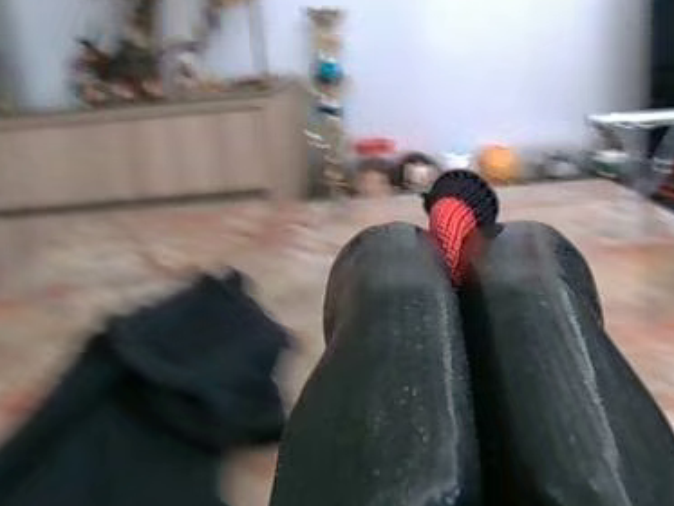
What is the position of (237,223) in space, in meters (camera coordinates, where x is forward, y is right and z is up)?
(1.042, -0.138, 0.044)

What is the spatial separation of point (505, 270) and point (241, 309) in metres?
0.44

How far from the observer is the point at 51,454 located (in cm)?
41.3

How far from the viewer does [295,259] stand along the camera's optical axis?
844 mm

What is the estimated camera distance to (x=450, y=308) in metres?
0.07

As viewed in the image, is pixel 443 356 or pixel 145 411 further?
pixel 145 411

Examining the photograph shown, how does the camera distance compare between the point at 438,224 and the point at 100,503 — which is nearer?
the point at 438,224

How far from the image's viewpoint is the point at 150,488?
0.41 m

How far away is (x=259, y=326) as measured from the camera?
0.50 meters

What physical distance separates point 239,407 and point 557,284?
1.308ft

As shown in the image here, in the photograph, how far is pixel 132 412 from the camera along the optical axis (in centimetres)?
45.8

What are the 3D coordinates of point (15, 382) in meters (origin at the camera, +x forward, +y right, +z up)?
(0.593, -0.247, -0.099)

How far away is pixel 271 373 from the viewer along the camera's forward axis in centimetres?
50.3

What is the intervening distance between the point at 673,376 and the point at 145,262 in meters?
0.62

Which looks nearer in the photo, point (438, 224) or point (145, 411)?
point (438, 224)

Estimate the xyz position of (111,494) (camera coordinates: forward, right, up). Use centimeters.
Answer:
(39.9, -11.6, -12.5)

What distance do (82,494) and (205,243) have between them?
1.896 feet

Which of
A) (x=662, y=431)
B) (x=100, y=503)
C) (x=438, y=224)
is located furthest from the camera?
(x=100, y=503)

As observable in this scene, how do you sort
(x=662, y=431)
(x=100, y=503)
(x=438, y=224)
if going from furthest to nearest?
(x=100, y=503) → (x=438, y=224) → (x=662, y=431)

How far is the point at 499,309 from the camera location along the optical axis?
7.3cm

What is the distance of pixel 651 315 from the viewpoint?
0.58m
